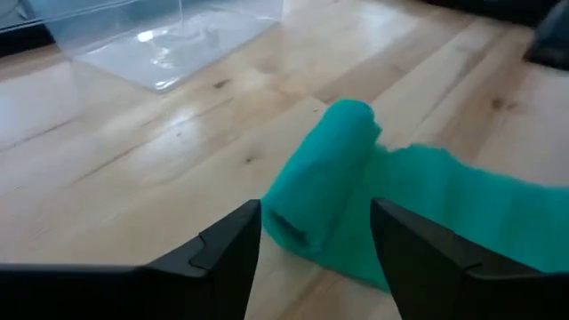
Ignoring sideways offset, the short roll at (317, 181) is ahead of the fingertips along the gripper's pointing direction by 4 centimeters.
